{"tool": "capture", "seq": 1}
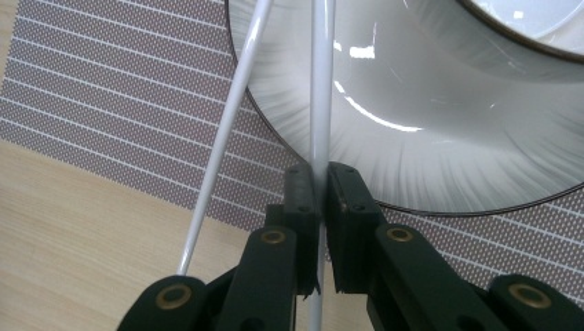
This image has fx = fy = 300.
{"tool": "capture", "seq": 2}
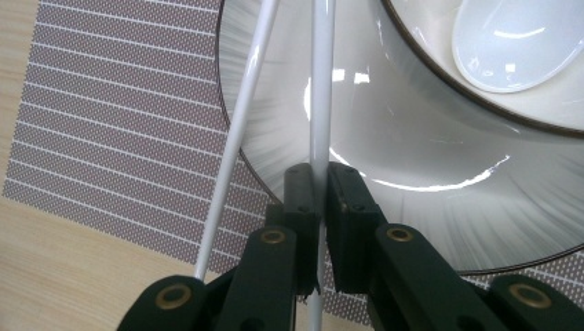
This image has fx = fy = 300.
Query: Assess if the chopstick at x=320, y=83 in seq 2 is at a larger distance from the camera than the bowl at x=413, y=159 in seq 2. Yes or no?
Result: no
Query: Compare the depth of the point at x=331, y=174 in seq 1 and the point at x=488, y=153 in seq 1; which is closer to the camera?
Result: the point at x=331, y=174 in seq 1
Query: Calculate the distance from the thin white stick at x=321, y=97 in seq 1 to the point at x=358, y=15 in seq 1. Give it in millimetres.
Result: about 80 mm
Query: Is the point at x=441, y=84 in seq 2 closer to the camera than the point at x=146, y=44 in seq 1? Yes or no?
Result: yes
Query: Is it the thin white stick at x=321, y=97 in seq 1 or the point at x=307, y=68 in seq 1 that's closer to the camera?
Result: the thin white stick at x=321, y=97 in seq 1
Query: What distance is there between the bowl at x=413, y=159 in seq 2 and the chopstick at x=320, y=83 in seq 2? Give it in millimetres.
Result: about 74 mm
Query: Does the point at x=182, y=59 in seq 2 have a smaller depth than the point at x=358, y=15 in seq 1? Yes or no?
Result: no
